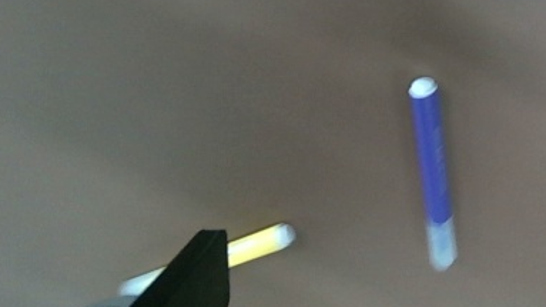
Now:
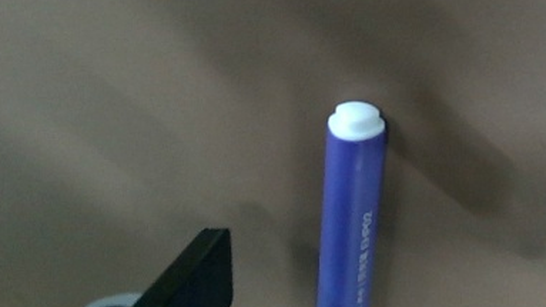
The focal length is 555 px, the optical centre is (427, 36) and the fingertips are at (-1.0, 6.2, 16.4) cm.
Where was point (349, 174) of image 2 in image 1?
[424, 113]
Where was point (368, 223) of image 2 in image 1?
[438, 133]
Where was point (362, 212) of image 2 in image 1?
[435, 123]
